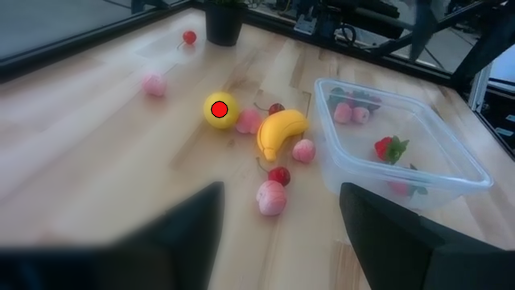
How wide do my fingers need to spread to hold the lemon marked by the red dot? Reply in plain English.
Probably around 53 mm.
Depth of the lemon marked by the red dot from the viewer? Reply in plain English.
It's roughly 378 mm from the lens.
